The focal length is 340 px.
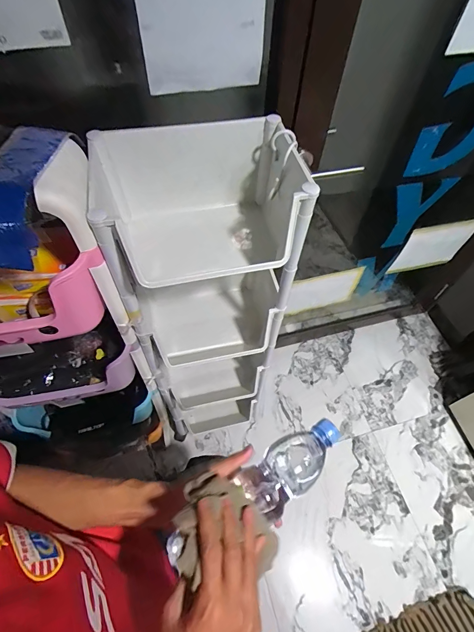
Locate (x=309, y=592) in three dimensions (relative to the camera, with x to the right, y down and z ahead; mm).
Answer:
(247, 939, 1143)

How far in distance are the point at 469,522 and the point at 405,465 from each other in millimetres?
268

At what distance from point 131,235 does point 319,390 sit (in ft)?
3.658

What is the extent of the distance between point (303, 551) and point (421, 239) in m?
1.198

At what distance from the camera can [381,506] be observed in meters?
1.274

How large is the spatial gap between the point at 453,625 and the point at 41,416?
1.463m

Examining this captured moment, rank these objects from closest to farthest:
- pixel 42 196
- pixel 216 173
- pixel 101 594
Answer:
1. pixel 101 594
2. pixel 42 196
3. pixel 216 173

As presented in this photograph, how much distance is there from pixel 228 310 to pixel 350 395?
0.824 m

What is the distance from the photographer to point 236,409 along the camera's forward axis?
1.364 meters

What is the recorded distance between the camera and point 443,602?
3.666 ft

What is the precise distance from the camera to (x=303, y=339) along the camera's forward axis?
1.648 metres

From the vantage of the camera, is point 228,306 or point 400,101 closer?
point 228,306

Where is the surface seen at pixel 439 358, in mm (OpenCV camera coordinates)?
(957, 201, 1590)

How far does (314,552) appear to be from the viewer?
120.1cm

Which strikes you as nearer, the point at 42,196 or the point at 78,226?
the point at 42,196

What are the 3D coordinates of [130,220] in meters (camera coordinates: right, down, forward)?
(-0.219, -0.197, 0.691)

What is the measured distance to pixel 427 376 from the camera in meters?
1.551

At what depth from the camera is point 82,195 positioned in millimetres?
479

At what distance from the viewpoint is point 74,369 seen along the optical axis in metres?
0.781

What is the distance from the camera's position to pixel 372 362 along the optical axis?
1.588 metres

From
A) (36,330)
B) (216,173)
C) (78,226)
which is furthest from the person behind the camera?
(216,173)

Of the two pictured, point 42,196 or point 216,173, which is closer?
point 42,196

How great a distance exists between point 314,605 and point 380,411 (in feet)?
2.459
